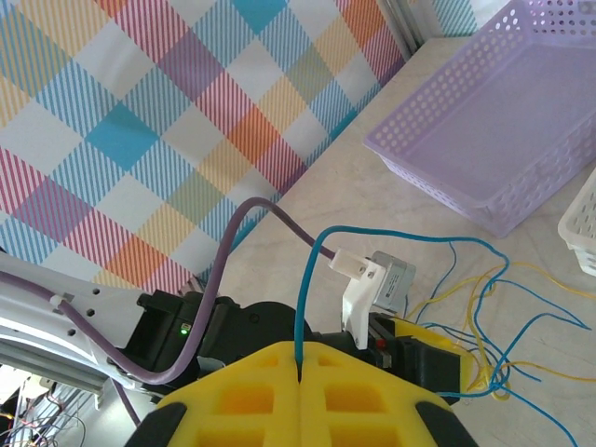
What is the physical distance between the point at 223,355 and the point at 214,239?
1.953ft

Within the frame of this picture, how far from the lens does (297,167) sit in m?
0.833

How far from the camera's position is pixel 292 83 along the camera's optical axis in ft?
2.474

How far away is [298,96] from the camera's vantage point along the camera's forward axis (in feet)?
2.528

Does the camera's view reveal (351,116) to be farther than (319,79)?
Yes

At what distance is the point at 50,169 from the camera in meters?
0.604

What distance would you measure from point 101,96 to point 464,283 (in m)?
0.616

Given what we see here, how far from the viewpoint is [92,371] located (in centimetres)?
75.2

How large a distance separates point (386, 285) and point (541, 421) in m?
0.193

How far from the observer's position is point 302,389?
68 mm

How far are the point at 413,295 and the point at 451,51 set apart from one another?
533 millimetres

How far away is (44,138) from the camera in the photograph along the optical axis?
0.585 m

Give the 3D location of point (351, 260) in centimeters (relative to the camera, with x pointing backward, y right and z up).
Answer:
(-31.2, 4.9, -3.0)

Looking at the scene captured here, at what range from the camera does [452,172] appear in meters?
0.537

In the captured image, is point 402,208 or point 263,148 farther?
point 263,148

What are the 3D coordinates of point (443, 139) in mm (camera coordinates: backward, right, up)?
(-587, 242, 138)

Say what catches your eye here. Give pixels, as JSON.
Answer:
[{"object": "blue cable", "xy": [299, 307]}]

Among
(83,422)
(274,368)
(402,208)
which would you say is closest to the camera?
(274,368)
